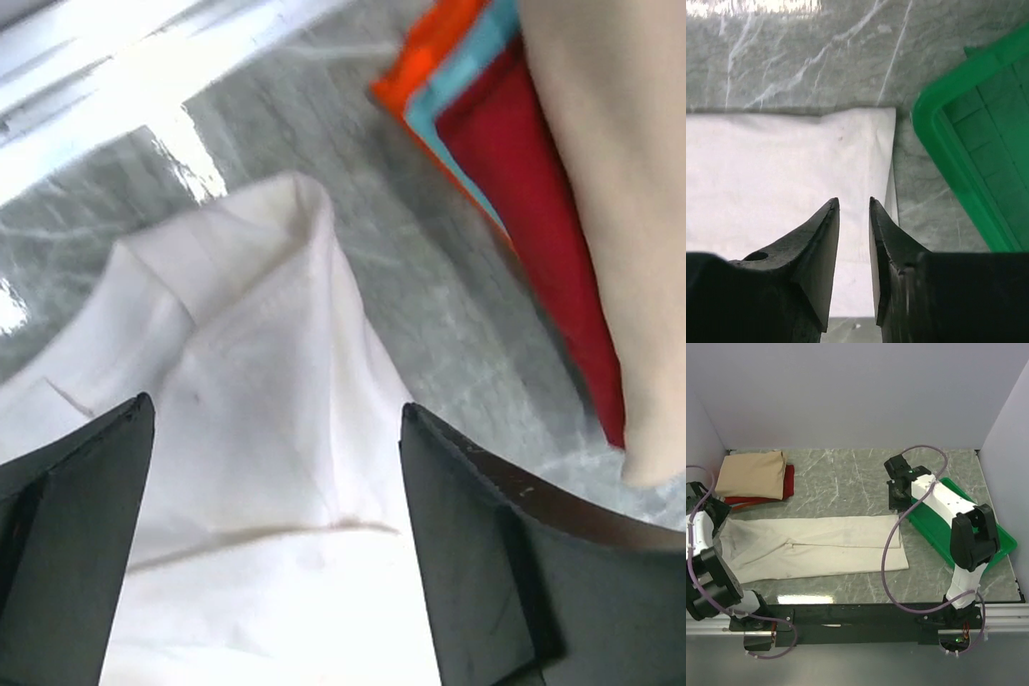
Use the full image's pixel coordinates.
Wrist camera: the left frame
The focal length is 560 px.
Query: Depth estimate for the point at [100, 533], please.
Result: 108 mm from the camera.
Query: What's the distance from my viewpoint to the point at [200, 142]?
Result: It's roughly 215 mm from the lens.
Query: Give me the direct distance from the point at [146, 539] to the cream cloth near [258, 470].
Result: Somewhere around 57 mm.
Query: Determine the distance from the point at [570, 286] to the point at [39, 50].
Result: ~210 mm
Query: please estimate depth for the cream cloth near [258, 470]
Result: Somewhere near 249 mm.
